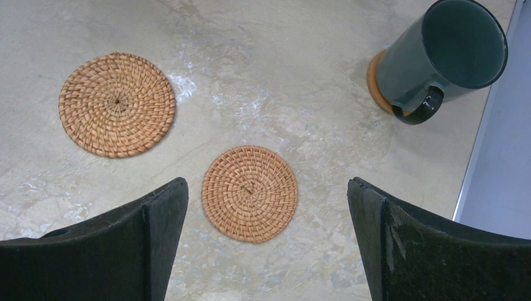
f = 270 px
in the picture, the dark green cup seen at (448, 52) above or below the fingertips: above
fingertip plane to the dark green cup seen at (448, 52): 7.7 in
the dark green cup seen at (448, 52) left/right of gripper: right
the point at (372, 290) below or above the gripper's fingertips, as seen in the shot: below
